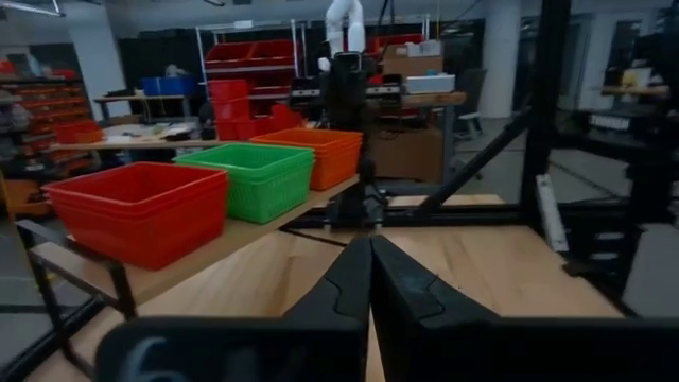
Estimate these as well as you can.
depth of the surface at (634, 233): 69.5 cm.
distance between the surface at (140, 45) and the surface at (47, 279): 498.3 cm.
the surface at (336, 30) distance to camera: 226.5 cm.
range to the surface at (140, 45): 436.5 cm.
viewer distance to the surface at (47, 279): 39.4 cm.
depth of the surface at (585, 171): 376.9 cm.
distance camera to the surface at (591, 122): 82.5 cm.
